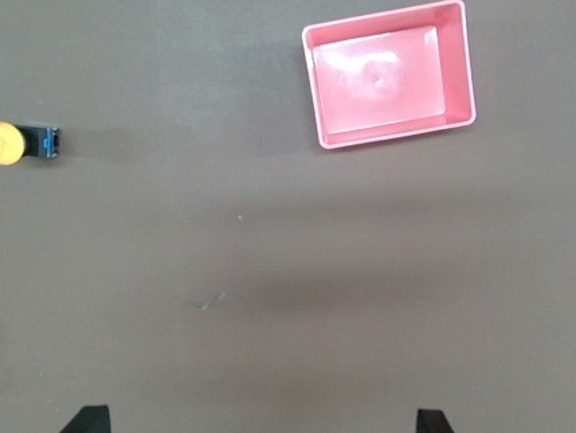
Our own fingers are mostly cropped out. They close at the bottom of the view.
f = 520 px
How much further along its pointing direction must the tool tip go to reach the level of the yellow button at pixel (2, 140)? 320 millimeters ahead.
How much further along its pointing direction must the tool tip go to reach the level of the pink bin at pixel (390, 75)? 387 millimeters ahead.
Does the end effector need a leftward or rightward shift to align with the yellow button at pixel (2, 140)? Left.
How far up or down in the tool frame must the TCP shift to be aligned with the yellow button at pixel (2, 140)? It's 108 millimeters up.
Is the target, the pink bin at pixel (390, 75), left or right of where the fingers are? The pink bin at pixel (390, 75)? right.
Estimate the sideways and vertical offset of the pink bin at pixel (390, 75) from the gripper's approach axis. Shift 103 millimeters right and 176 millimeters up.
